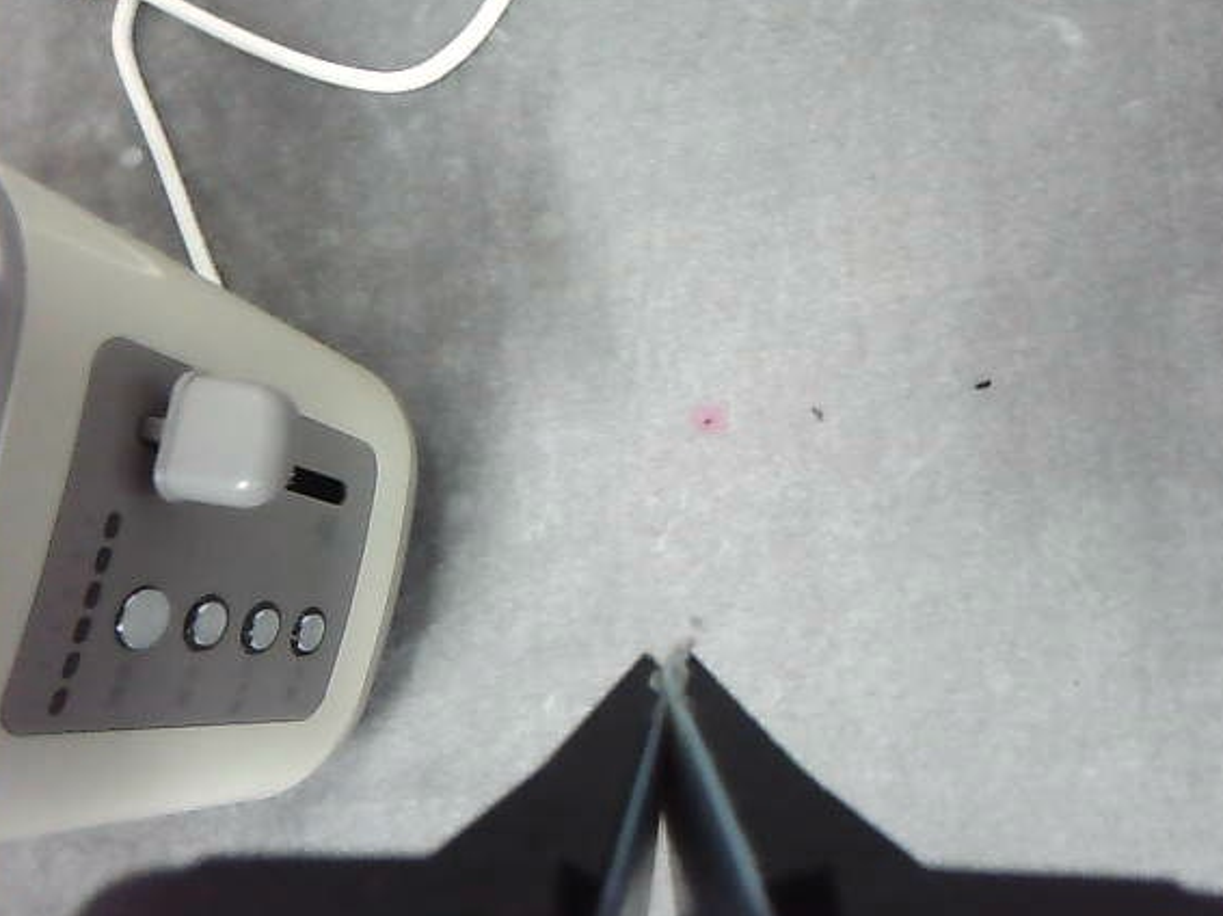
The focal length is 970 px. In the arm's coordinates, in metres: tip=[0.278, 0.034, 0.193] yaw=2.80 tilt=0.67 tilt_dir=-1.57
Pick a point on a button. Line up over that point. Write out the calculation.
Button: at (141, 623)
Going straight down, the gripper lands at: (827, 712)
Gap right in the picture ≈ -0.138 m
Gap up in the picture ≈ 0.016 m
Picture right, in the arm's axes = (cos(yaw), sin(yaw)) = (cos(2.80), sin(2.80)) = (-0.942, 0.335)
Picture up, in the arm's axes = (-sin(yaw), cos(yaw)) = (-0.335, -0.942)
Move = gap right × picture right + gap up × picture up = -0.138 × (-0.942, 0.335) + 0.016 × (-0.335, -0.942) = (0.125, -0.061) m
Target = tip + move = (0.278, 0.034) + (0.125, -0.061) = (0.403, -0.027) m
Distance to move = √(0.125² + (-0.061)²) = 0.139 m
Lined up before moving (within 0.02 m)? 0.139 ≥ 0.02, so no
